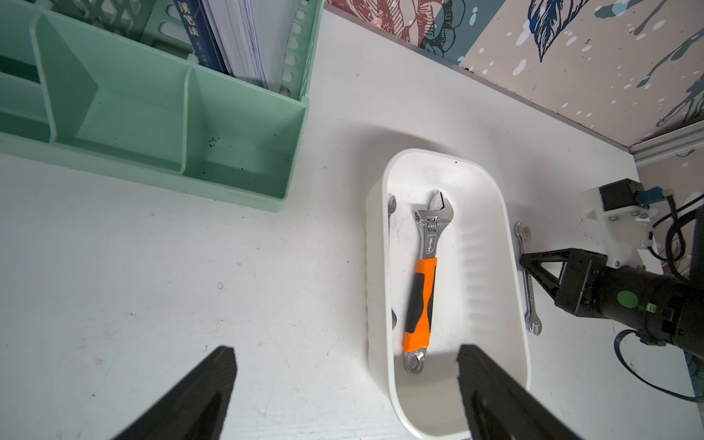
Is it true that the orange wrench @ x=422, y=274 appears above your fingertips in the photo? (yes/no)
yes

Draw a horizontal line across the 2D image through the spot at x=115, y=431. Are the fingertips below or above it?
above

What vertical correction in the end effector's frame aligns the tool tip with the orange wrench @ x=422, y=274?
down: 104 millimeters

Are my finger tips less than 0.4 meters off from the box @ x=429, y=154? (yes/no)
yes

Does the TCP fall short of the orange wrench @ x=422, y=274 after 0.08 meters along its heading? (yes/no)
yes

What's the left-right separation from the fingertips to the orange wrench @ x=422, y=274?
right: 89 millimeters

